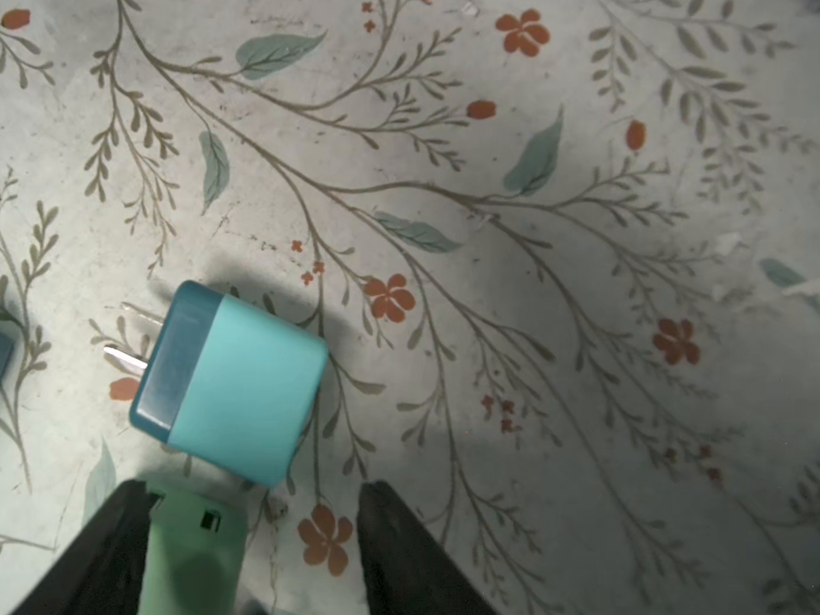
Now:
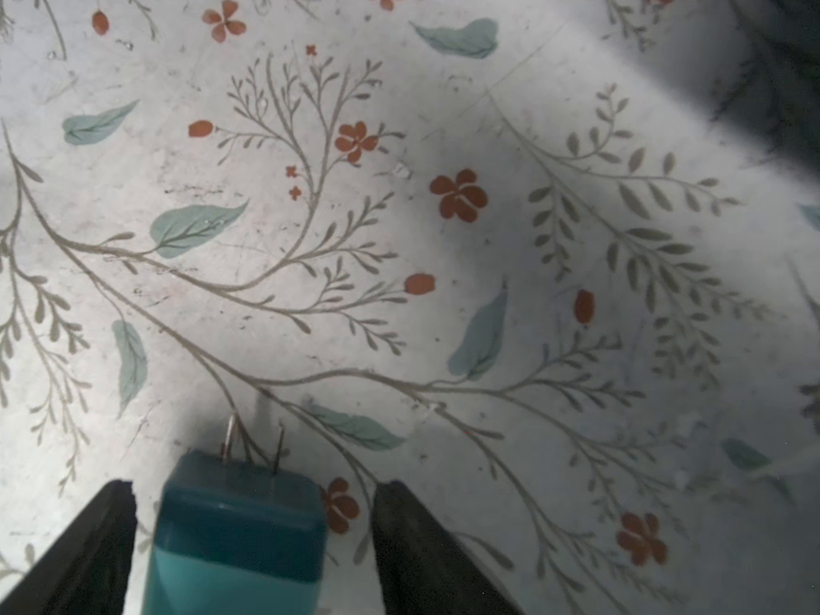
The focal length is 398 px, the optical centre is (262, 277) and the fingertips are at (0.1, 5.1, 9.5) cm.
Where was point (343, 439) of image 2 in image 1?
[403, 241]
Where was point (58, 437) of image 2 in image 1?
[148, 229]
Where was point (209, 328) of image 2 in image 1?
[286, 141]
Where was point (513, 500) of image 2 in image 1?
[557, 302]
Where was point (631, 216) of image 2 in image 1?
[687, 55]
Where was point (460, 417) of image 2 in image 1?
[512, 227]
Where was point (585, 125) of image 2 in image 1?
out of view
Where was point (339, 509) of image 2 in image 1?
[397, 301]
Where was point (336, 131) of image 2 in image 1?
out of view
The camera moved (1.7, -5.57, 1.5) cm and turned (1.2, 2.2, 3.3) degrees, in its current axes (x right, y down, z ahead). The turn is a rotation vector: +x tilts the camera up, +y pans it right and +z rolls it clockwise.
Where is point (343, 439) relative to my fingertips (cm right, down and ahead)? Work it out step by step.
In image 1: (403, 241)
Lens distortion: small
Corrected for the turn = (403, 241) rotated by (-1.2, -2.2, -3.3) degrees = (384, 242)
Shift in y = 242 - 439 = -197 px
Pixels from centre = 242 - 277 = -35 px
Depth = (focal length × move down - pixels from centre × move ahead) / shift = (398 × (-5.57) - (-35) × 1.5) / (-197) = (-2216.86 - (-52.5)) / (-197) = -2164.36 / (-197) = 11.0 cm
Right of the camera ≈ 2.2 cm
Down from the camera ≈ 4.2 cm
Offset = (right, down, depth) - fingertips = (2.2, 4.2, 11.0) - (0.1, 5.1, 9.5) = (2.1, -0.9, 1.5) cm
Between the fingers? no
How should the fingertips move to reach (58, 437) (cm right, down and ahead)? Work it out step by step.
In image 1: (148, 229)
Lens distortion: small
Corrected for the turn = (148, 229) rotated by (-1.2, -2.2, -3.3) degrees = (129, 244)
Shift in y = 244 - 437 = -193 px
Pixels from centre = 244 - 277 = -33 px
Depth = (focal length × move down - pixels from centre × move ahead) / shift = (398 × (-5.57) - (-33) × 1.5) / (-193) = (-2216.86 - (-49.5)) / (-193) = -2167.36 / (-193) = 11.2 cm
Right of the camera ≈ -5.8 cm
Down from the camera ≈ 4.2 cm
Offset = (right, down, depth) - fingertips = (-5.8, 4.2, 11.2) - (0.1, 5.1, 9.5) = (-5.9, -0.9, 1.7) cm
Between the fingers? no
